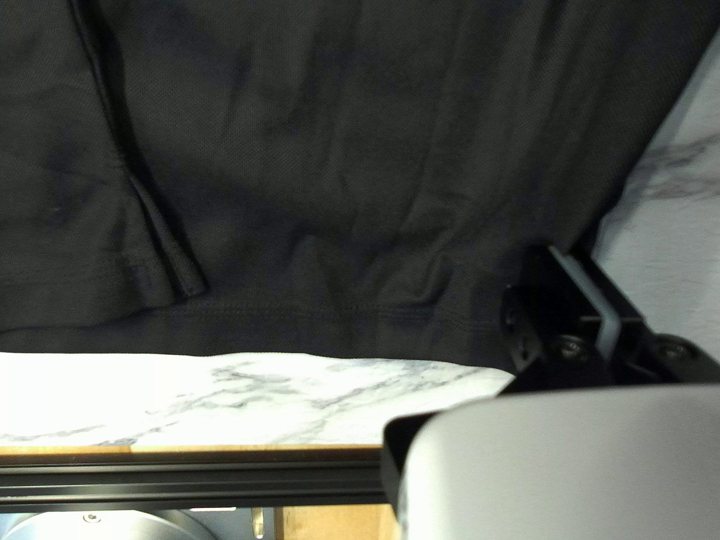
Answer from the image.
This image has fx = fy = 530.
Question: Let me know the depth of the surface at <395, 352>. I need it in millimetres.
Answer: 235

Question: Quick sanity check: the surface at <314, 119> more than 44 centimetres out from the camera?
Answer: no

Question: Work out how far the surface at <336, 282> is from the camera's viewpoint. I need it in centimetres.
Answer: 21.7

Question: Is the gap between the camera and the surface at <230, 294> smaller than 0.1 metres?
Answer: no

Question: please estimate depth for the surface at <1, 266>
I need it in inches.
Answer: 7.8

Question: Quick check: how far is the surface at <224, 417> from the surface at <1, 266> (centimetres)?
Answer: 11.7

